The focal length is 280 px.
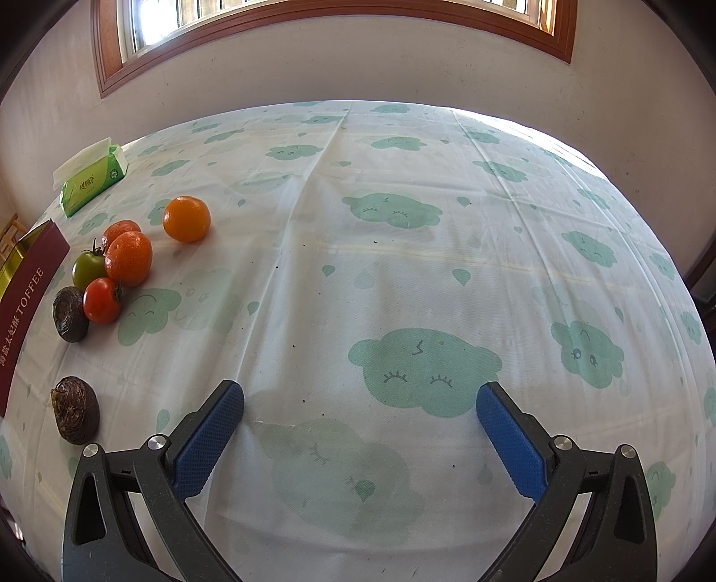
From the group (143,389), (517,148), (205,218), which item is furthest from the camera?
(517,148)

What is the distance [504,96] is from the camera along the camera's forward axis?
500 mm

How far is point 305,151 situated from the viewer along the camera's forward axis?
0.867 ft

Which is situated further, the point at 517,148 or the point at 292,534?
the point at 517,148

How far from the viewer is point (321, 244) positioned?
0.556 feet

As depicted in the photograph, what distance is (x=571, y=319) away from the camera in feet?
0.45

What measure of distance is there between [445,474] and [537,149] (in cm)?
47.9

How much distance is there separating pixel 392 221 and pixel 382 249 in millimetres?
31

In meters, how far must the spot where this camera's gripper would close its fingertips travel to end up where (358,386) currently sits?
0.01

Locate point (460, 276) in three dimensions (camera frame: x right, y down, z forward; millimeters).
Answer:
(60, -16, 155)

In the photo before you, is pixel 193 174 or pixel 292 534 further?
pixel 193 174

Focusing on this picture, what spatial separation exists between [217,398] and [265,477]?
3.8 centimetres

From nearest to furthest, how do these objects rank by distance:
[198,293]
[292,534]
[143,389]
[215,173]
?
[292,534] < [143,389] < [198,293] < [215,173]

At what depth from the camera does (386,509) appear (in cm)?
8.4

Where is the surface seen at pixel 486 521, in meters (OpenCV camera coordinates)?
(0.052, 0.090, 0.078)

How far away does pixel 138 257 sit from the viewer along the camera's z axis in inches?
5.42

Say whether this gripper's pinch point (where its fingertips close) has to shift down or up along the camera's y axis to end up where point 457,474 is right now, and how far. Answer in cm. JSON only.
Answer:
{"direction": "down", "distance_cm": 3.4}

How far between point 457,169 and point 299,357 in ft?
0.78

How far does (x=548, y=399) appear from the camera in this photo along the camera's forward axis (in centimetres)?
10.9

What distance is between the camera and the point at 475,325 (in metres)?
0.14

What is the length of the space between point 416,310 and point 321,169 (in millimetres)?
173

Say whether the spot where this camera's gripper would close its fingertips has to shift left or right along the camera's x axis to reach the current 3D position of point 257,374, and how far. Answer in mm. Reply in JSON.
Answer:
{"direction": "left", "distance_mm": 48}

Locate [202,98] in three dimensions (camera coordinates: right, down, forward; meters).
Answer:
(-0.474, -0.622, 0.556)

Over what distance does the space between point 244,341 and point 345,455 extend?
0.240ft

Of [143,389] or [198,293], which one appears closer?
[143,389]

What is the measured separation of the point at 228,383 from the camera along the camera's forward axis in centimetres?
10.1

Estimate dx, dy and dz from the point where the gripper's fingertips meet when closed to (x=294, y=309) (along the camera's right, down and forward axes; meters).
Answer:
(-0.035, -0.034, 0.011)
